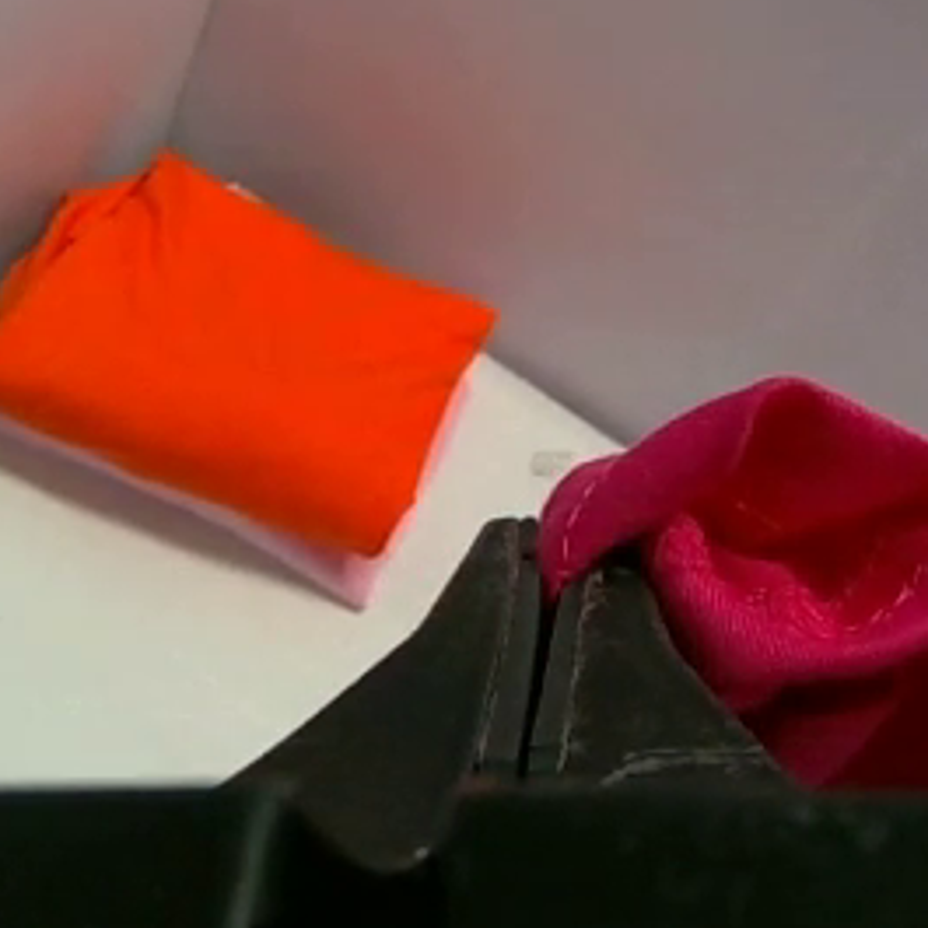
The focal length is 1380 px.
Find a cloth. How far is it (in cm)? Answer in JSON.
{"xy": [187, 337], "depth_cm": 68.4}
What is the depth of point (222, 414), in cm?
65.9
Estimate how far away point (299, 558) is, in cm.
69.5
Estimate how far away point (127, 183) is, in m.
0.753
